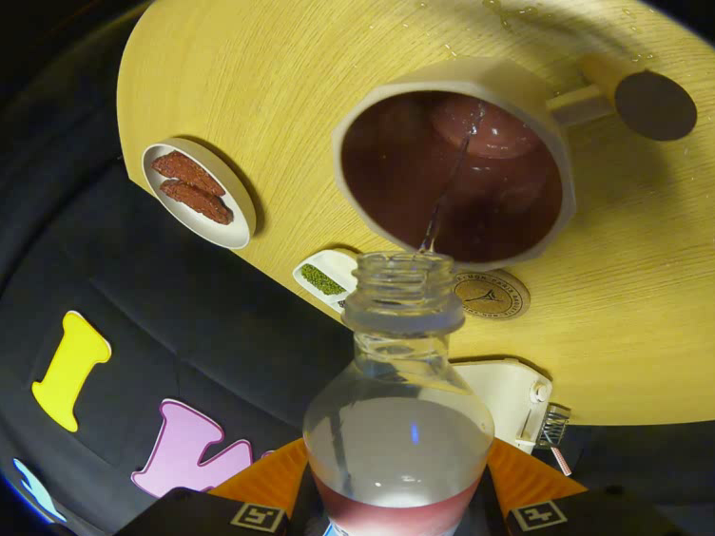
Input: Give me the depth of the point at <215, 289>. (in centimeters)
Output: 60.1 centimeters
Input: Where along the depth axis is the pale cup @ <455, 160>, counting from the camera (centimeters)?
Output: 16.3 centimeters
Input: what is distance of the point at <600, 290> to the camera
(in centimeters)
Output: 21.2 centimeters
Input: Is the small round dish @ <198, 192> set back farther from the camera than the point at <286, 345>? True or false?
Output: False
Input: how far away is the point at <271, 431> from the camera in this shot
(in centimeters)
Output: 53.1 centimeters
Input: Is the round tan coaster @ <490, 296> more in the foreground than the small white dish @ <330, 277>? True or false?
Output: True
